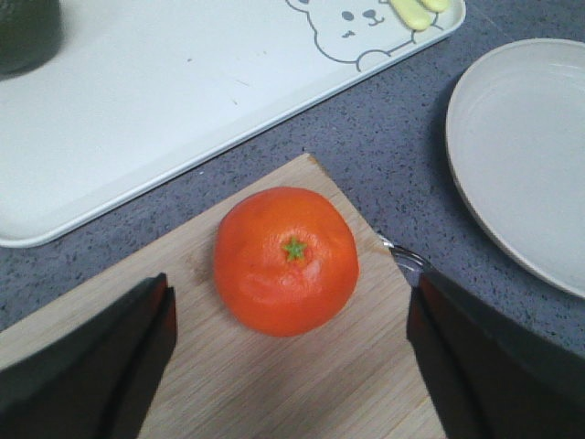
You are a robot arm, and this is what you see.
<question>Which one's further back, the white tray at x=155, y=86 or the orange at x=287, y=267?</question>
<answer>The white tray</answer>
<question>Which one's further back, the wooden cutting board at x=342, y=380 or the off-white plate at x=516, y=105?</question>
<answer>The off-white plate</answer>
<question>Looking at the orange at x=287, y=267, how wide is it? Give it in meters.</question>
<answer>Around 0.07 m</answer>
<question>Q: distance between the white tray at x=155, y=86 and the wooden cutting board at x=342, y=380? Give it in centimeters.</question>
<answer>Around 22 cm</answer>
